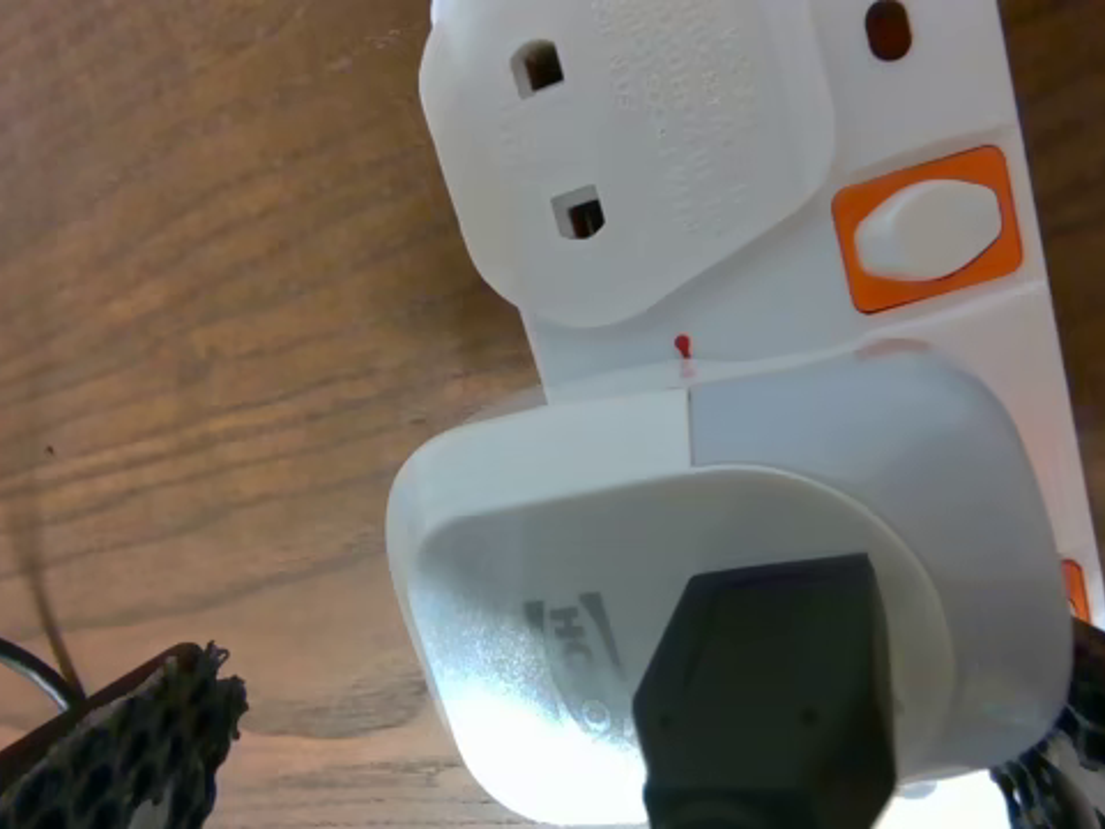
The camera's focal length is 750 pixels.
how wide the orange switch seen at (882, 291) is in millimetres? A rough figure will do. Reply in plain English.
About 21 millimeters across.
